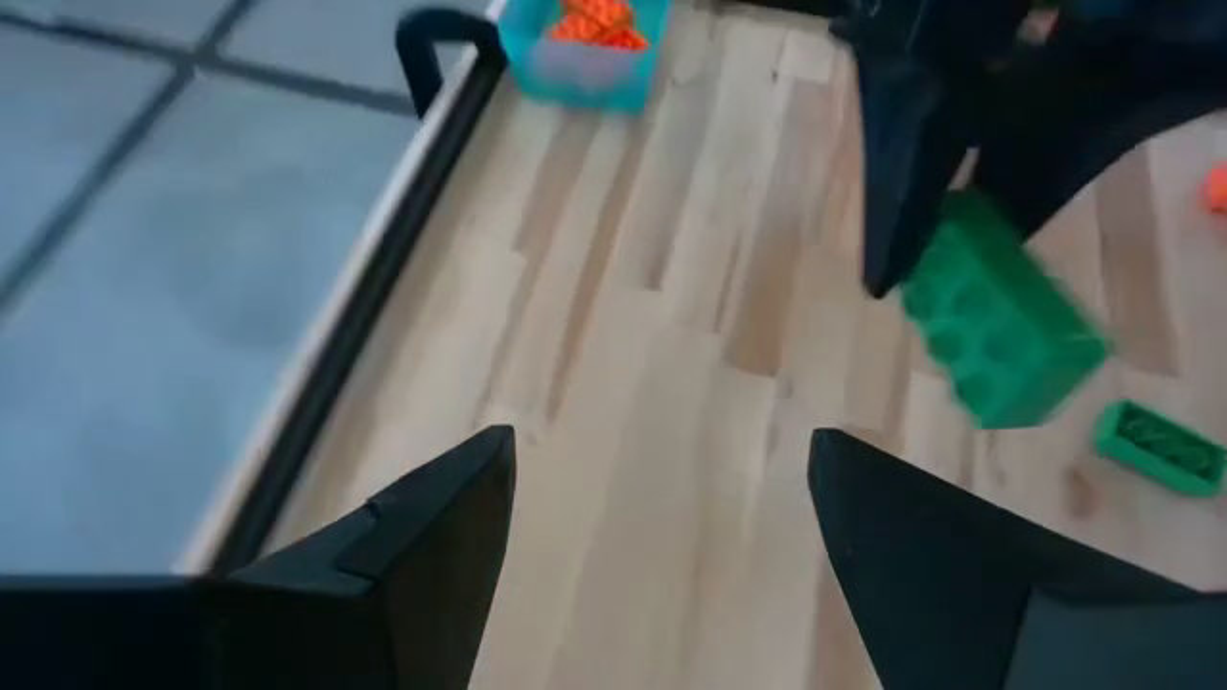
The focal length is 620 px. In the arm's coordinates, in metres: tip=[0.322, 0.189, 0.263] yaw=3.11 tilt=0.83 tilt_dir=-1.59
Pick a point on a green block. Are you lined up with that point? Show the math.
Green block: pixel (1020, 347)
Going straight down, the gripper lands at: (642, 606)
Gap right in the picture ≈ 0.097 m
Gap up in the picture ≈ 0.043 m
Picture right, in the arm's axes = (cos(yaw), sin(yaw)) = (cos(3.11), sin(3.11)) = (-1.000, 0.032)
Picture up, in the arm's axes = (-sin(yaw), cos(yaw)) = (-0.032, -1.000)
Move = gap right × picture right + gap up × picture up = 0.097 × (-1.000, 0.032) + 0.043 × (-0.032, -1.000) = (-0.098, -0.040) m
Target = tip + move = (0.322, 0.189) + (-0.098, -0.040) = (0.224, 0.149) m
Length of the move = √((-0.098)² + (-0.040)²) = 0.106 m
Lined up (within 0.02 m)? 0.106 ≥ 0.02, so no
